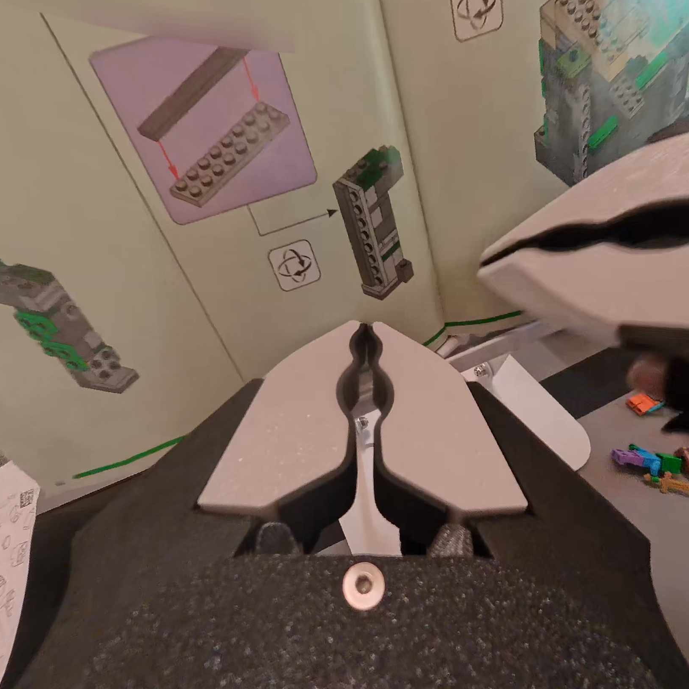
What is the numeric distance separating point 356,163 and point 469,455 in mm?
100

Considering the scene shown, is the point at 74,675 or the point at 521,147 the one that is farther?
the point at 521,147

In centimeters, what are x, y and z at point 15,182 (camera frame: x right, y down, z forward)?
(-9.4, -4.7, 10.8)

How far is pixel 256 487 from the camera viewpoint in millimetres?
67

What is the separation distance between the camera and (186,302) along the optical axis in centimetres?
12.4

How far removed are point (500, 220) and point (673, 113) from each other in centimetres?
9.8

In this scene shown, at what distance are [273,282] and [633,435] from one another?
1.103 feet

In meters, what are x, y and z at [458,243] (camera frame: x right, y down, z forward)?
(0.050, -0.043, 0.144)

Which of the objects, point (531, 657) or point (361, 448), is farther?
point (361, 448)

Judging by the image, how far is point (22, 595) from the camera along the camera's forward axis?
240 millimetres

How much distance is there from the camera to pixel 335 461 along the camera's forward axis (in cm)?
7.2

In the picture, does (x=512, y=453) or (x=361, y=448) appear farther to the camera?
(x=361, y=448)

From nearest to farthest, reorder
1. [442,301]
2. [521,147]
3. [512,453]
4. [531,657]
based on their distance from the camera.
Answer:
1. [531,657]
2. [512,453]
3. [521,147]
4. [442,301]

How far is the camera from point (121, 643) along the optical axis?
0.045 m

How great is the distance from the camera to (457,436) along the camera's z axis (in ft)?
0.250

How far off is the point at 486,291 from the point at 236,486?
131 mm

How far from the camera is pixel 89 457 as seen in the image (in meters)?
0.144

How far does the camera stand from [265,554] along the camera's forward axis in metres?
0.056

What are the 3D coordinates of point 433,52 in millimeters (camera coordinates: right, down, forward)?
(31, -100, 117)

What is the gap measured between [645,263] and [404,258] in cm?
7.7

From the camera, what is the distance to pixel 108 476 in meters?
0.149

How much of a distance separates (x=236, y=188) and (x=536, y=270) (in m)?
0.099

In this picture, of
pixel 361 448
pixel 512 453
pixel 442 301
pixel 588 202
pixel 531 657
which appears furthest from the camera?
pixel 361 448
